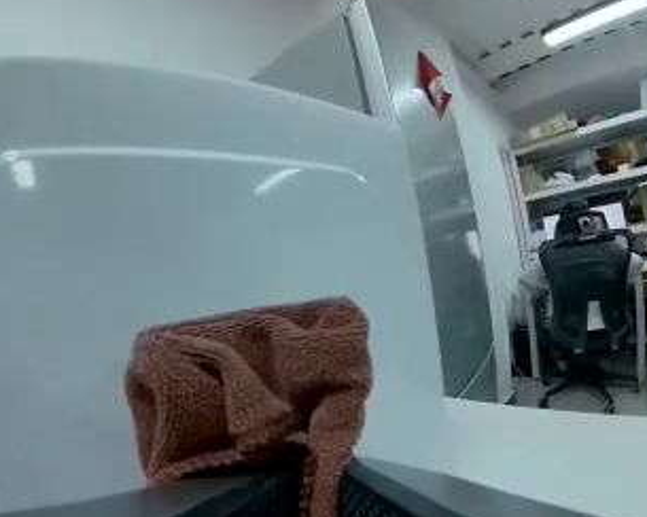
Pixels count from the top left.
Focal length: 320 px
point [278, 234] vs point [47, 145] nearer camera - Point [47, 145].
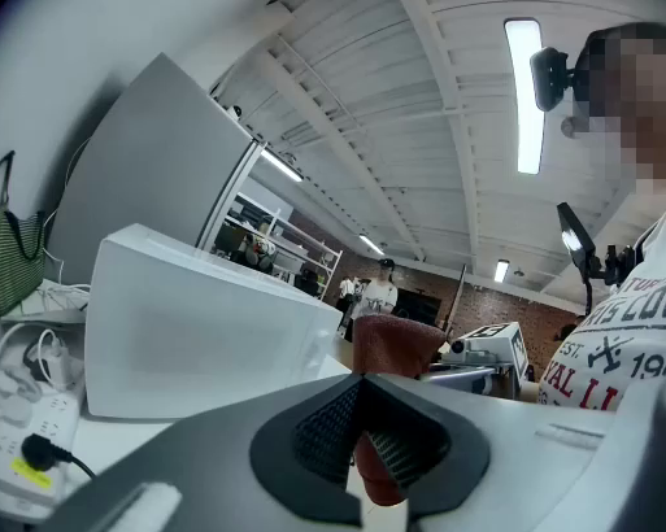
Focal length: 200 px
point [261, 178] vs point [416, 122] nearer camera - Point [416, 122].
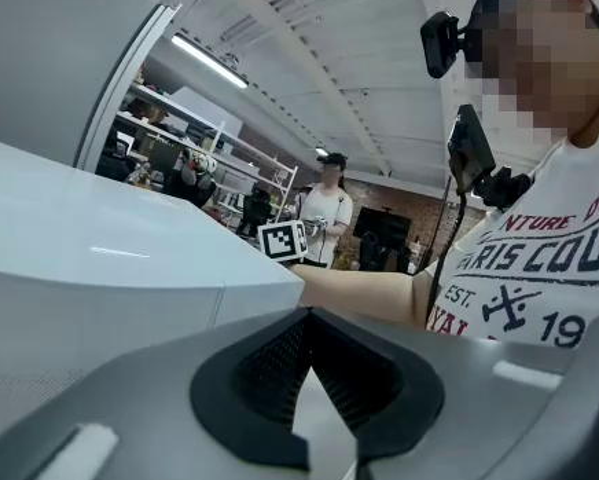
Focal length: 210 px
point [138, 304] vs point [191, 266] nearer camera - Point [138, 304].
